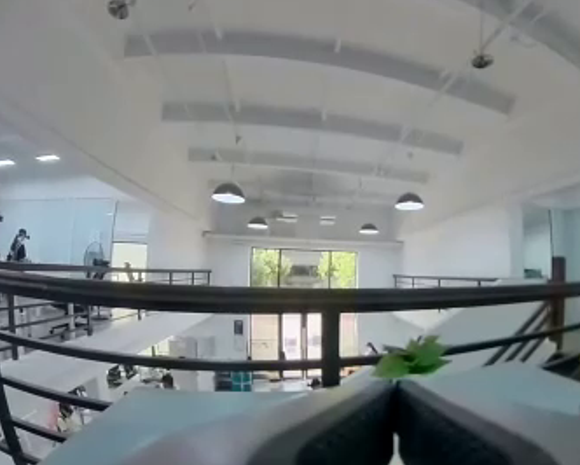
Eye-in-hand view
From the camera, how far is the surface at (442,329)? Use a full sentence. The range from the camera to the surface at (442,329) is 7 ft.
From the camera, how far is the surface at (551,147)? Use a full sentence. The range from the camera to the surface at (551,147) is 8 ft.
From the camera, how far is the surface at (383,97)? Use a full sentence. The range from the camera to the surface at (383,97) is 12 ft.
